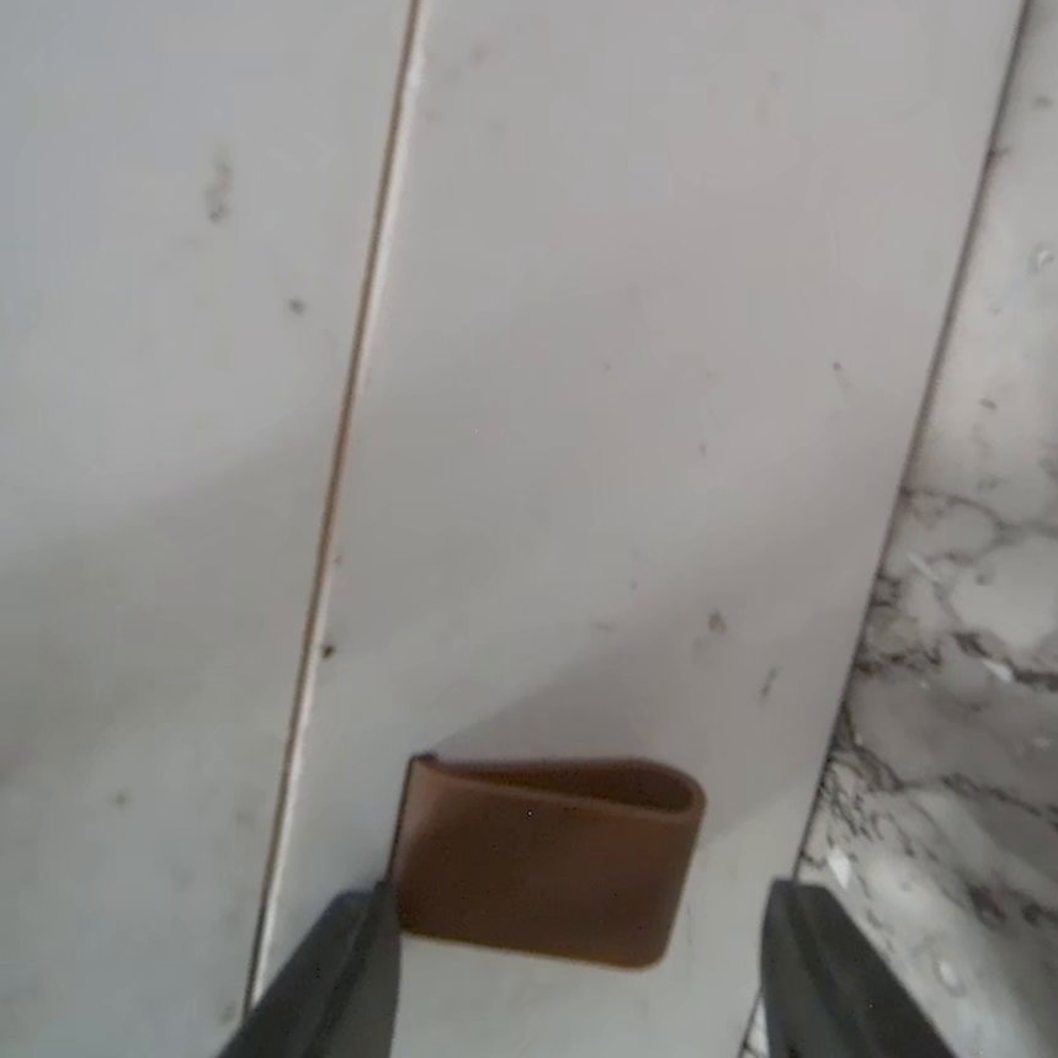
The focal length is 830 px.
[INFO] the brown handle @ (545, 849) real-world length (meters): 0.03
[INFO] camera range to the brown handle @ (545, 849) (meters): 0.10
